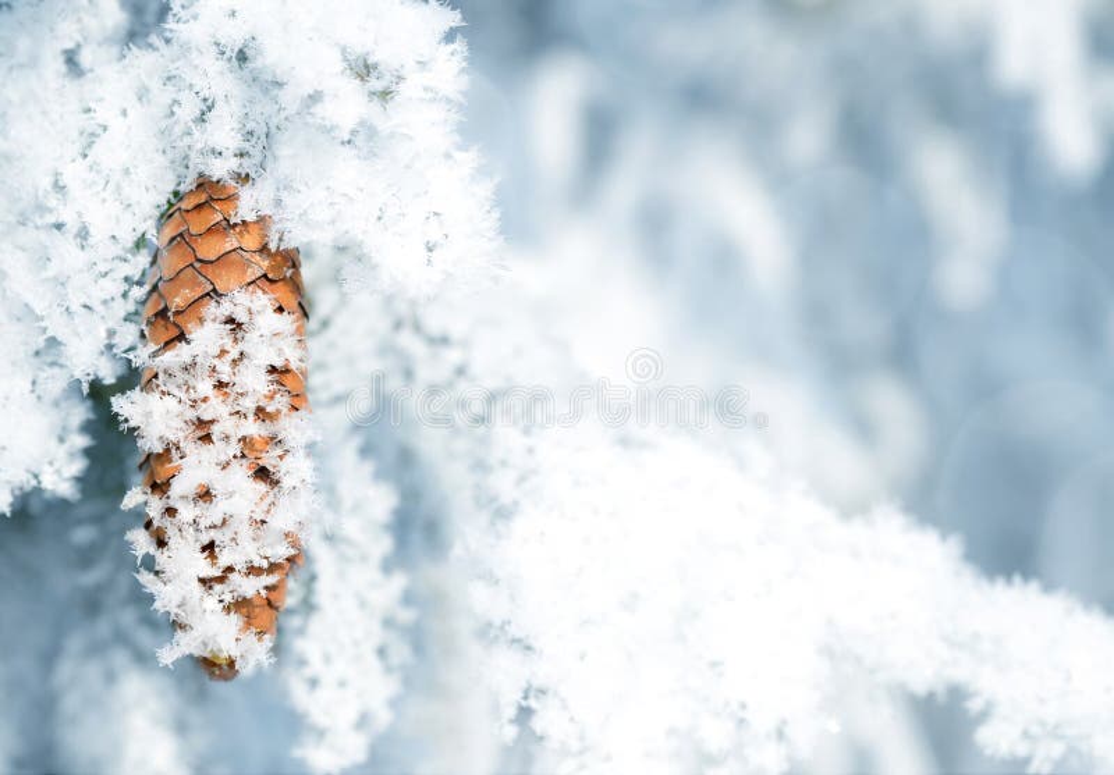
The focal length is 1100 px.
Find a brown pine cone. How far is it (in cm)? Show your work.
Location: (171, 322)
Edge pixels: (213, 184), (230, 676)
Apparent size = sqrt((230 - 213)^2 + (676 - 184)^2) = 492 px
Physical size: about 11.8 cm
Depth = focal length * physical size / apparent size = 1100 * 11.8 / 492 = 26.4 cm
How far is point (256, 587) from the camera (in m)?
0.26
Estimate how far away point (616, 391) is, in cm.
34.6
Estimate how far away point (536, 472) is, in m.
0.32
